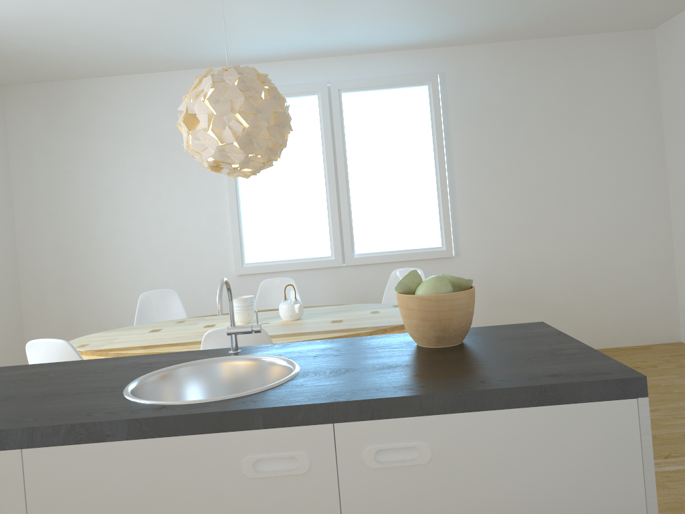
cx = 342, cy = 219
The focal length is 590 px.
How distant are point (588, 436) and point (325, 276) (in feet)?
13.3

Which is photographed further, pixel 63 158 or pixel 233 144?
pixel 63 158

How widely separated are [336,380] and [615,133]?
15.2ft

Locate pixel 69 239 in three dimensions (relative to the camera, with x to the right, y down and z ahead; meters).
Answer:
(-2.37, 0.18, 5.14)

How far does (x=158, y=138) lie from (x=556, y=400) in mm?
4598

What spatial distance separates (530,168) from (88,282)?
395cm

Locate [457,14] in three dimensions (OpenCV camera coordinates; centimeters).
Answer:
(83, -148, 428)

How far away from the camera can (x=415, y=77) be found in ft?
16.6

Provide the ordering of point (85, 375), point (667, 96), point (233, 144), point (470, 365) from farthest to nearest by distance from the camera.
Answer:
point (667, 96)
point (233, 144)
point (85, 375)
point (470, 365)

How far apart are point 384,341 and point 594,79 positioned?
4.31 m

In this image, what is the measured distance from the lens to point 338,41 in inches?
185

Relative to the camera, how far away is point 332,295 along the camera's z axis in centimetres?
512

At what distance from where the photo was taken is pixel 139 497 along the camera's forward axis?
44.6 inches

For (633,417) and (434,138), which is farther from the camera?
(434,138)

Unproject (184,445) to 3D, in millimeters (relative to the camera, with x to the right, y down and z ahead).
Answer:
(-302, 431, 1131)

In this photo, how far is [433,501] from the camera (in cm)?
113

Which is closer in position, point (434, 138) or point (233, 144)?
point (233, 144)

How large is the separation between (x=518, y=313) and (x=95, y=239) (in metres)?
3.71

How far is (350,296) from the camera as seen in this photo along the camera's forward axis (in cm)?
512

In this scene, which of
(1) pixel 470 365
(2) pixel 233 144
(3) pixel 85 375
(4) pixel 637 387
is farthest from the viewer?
(2) pixel 233 144

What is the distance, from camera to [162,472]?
1.13 metres

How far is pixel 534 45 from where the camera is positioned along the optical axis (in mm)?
5099

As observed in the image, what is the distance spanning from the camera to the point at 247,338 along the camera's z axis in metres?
2.42
